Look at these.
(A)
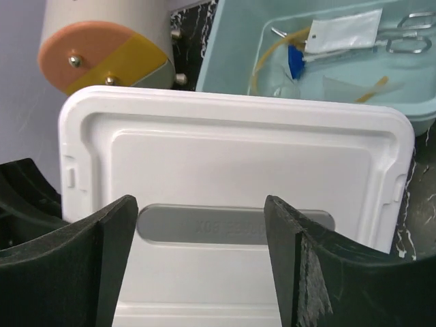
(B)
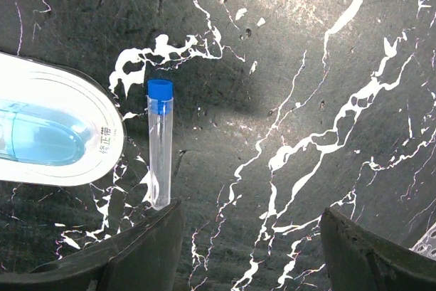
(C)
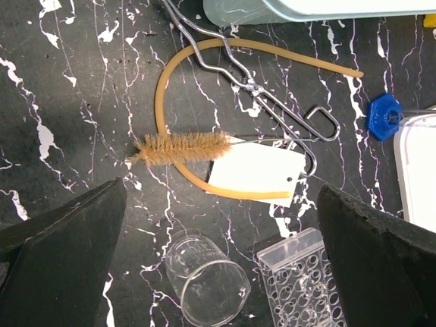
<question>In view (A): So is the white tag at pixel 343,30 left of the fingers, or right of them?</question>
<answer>right</answer>
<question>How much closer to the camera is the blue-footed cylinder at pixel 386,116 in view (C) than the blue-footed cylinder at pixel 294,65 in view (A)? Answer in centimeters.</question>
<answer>6.6 cm</answer>
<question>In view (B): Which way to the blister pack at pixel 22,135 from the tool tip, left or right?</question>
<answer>left</answer>
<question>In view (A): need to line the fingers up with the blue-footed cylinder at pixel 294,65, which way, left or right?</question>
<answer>right</answer>
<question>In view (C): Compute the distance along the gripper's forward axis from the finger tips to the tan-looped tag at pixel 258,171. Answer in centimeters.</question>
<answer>11.3 cm</answer>
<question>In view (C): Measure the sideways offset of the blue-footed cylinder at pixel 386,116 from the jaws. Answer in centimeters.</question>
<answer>right 19.5 cm</answer>
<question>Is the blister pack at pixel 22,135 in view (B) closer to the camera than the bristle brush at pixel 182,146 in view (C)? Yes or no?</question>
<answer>yes</answer>
